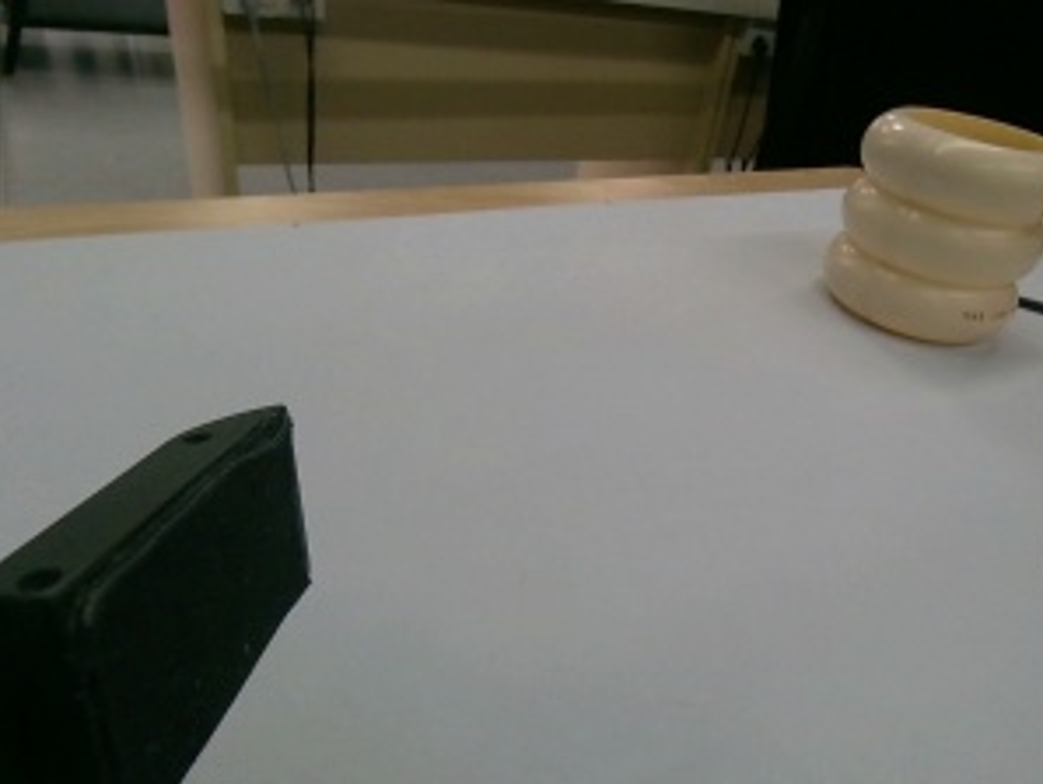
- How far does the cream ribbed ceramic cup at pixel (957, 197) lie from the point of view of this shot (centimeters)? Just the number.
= 35.1
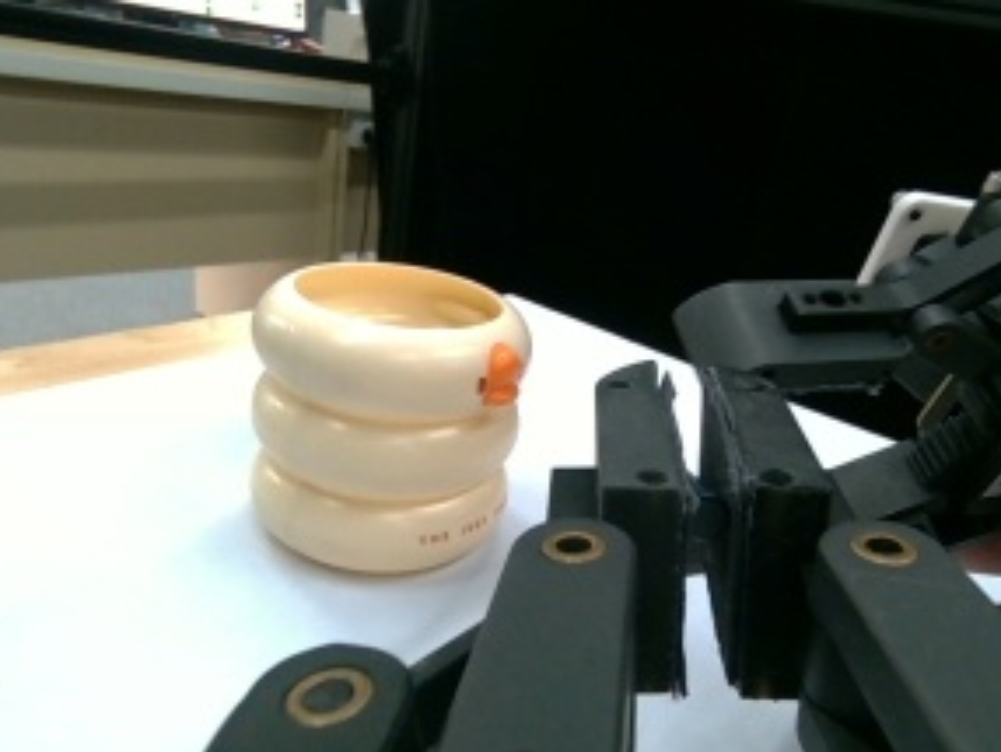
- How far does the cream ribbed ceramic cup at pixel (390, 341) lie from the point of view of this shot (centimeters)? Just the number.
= 25.2
